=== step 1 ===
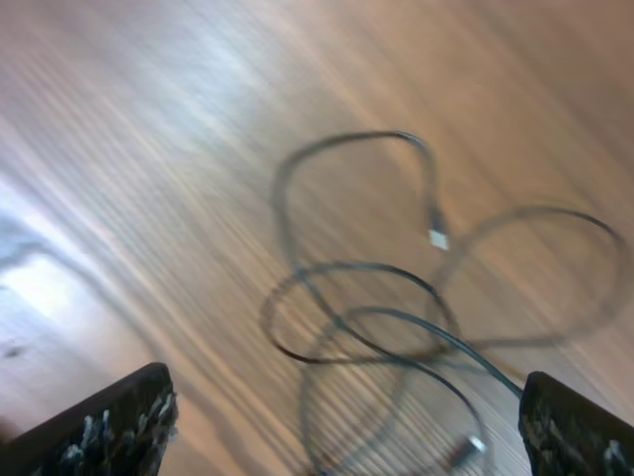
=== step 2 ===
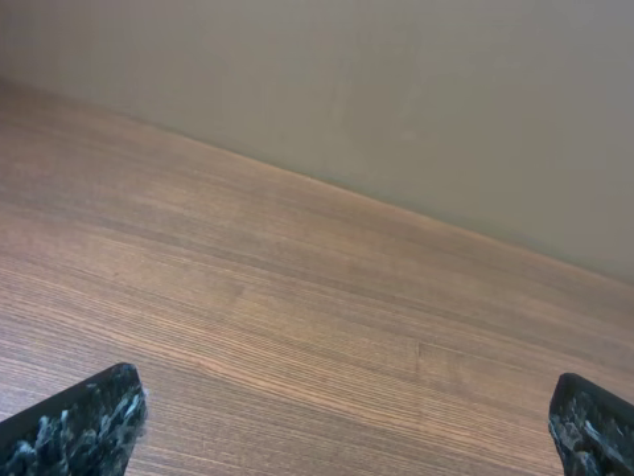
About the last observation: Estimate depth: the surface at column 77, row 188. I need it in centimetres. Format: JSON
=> {"value_cm": 45}
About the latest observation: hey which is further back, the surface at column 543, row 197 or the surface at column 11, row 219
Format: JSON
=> {"value": "surface at column 543, row 197"}
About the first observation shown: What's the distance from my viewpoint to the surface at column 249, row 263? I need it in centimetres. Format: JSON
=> {"value_cm": 34}
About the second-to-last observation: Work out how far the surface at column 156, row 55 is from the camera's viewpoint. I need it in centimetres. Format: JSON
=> {"value_cm": 32}
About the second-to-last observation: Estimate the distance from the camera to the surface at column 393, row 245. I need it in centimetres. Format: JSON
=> {"value_cm": 34}
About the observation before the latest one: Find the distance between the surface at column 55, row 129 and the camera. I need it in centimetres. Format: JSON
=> {"value_cm": 32}
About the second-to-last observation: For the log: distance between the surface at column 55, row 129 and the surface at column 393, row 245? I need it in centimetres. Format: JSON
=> {"value_cm": 26}
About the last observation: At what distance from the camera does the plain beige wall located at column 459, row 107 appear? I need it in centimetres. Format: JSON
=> {"value_cm": 55}
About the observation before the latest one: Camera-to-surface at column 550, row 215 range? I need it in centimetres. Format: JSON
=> {"value_cm": 35}
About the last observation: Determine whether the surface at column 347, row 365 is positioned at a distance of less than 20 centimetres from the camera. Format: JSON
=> {"value": false}
